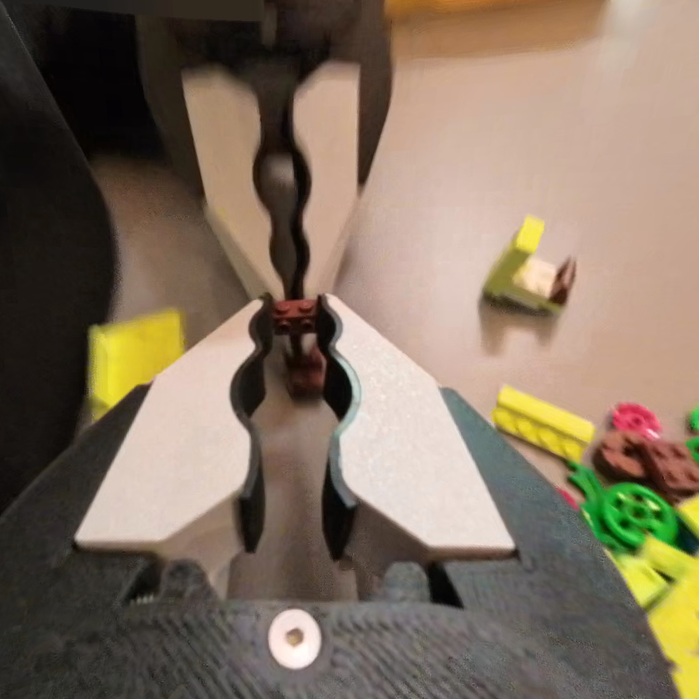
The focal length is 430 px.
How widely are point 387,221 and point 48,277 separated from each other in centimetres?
17.4

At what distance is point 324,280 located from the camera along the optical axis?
0.565 ft

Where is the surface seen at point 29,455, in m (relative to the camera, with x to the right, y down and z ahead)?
(-0.130, 0.042, 0.162)

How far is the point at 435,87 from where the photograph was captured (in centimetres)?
29.8

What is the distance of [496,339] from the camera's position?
0.199 metres

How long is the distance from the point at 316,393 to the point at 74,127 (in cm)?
25.5

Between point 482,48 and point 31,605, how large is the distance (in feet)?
1.270

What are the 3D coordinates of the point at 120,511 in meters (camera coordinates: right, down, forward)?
(-0.036, 0.025, 0.065)

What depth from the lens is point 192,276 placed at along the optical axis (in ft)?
0.746

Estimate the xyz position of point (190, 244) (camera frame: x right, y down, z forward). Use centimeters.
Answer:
(-9.2, -6.1, 23.9)

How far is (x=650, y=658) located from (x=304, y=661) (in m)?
0.041

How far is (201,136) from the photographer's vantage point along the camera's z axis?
5.81 inches

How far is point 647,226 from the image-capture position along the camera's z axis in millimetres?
226

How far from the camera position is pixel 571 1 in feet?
1.117

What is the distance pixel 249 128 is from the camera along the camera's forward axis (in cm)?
15.1

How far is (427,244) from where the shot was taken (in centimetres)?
22.9

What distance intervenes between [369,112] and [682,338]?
6.11 inches
